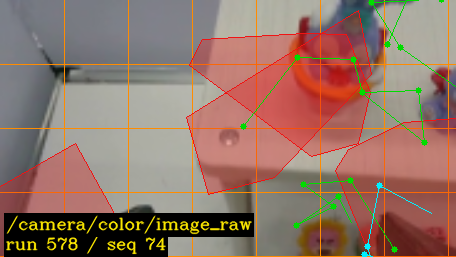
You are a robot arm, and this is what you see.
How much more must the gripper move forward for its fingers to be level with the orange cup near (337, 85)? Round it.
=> Around 3 inches.
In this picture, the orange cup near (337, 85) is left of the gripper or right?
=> Right.
